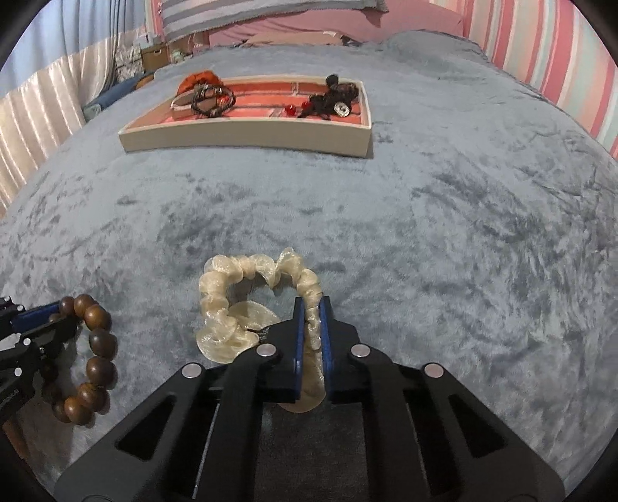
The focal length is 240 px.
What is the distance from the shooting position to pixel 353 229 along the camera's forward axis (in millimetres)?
167

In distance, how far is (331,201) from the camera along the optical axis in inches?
7.27

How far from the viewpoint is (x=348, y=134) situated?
0.21m

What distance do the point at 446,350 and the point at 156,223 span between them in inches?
8.89

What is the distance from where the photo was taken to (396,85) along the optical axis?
46.3 cm

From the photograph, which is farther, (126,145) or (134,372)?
(126,145)

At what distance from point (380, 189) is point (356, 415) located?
170 mm

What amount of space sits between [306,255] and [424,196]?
11.9 cm

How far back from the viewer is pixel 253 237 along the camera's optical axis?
0.16m

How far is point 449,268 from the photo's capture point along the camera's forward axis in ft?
0.49

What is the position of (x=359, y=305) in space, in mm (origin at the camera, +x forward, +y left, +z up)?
(134, -30, -35)

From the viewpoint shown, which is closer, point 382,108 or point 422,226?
point 422,226

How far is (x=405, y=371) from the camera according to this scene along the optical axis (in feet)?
0.23

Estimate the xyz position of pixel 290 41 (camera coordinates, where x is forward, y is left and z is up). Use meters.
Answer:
(1.126, 0.122, 1.329)

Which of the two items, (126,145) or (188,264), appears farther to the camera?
(126,145)

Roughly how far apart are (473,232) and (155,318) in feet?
0.81

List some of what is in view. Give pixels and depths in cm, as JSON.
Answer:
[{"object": "cream ruffled scrunchie", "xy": [240, 297], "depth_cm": 13.4}]

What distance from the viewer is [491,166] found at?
22.6 centimetres
